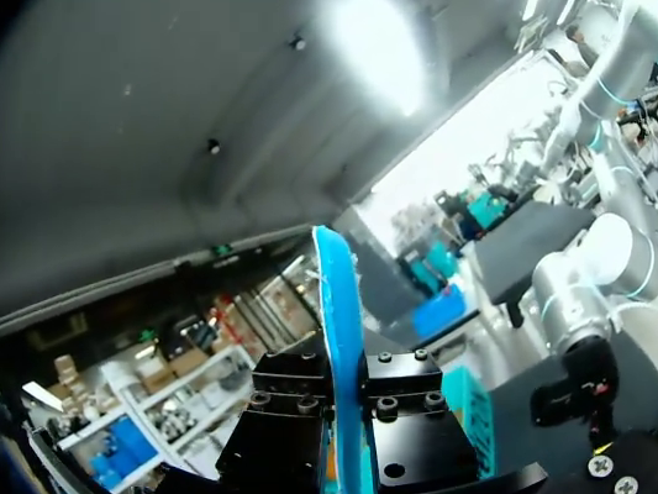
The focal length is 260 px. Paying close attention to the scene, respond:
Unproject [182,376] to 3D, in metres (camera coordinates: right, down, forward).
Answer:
(-1.175, 1.023, 1.647)

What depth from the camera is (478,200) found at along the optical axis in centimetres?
282.8

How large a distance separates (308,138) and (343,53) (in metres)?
1.677

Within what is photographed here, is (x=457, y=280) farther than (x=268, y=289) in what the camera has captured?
No

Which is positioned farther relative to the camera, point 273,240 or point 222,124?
point 273,240

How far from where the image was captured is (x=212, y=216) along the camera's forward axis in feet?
10.739

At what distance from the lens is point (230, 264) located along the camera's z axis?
394.0 centimetres

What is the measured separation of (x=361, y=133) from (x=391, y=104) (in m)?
0.857

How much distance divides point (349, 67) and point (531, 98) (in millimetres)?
4028

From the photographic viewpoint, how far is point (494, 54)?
3432 mm

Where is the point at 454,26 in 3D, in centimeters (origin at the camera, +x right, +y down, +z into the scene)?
(186.9, -337.9, 256.3)

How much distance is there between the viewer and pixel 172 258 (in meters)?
2.871

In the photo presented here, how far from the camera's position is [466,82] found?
13.196ft

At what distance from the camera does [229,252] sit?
3.771 meters

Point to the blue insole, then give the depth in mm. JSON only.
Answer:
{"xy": [337, 329], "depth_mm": 90}

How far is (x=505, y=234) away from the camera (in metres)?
1.656

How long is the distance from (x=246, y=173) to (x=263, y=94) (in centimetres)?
100.6

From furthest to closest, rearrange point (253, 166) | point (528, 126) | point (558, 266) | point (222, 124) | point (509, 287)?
point (253, 166), point (222, 124), point (528, 126), point (509, 287), point (558, 266)
